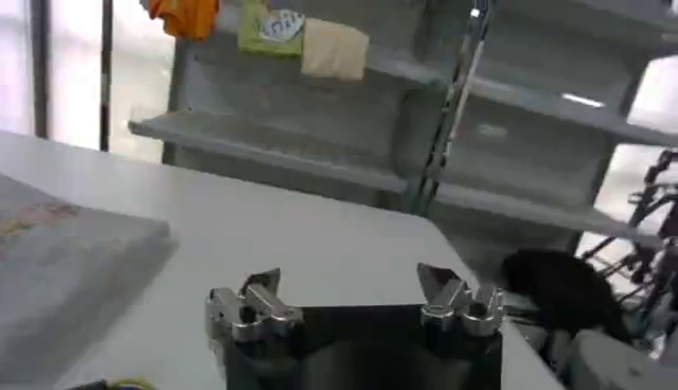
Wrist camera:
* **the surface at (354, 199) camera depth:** 156 centimeters
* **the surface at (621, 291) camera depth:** 161 centimeters
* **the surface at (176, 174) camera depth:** 58 centimeters
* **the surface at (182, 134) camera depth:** 110 centimeters
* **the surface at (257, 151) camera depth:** 113 centimeters
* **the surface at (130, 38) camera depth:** 154 centimeters
